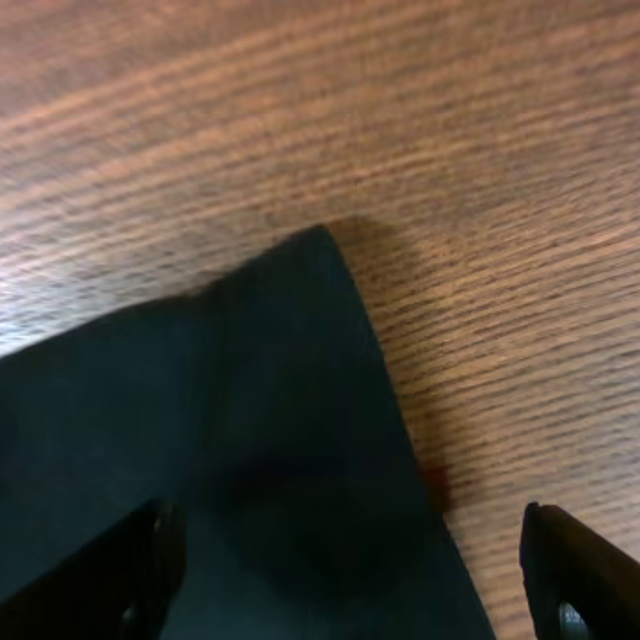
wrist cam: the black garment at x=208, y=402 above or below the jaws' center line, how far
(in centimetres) up: 1.1
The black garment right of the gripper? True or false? False
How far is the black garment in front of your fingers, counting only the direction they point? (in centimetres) 2.0
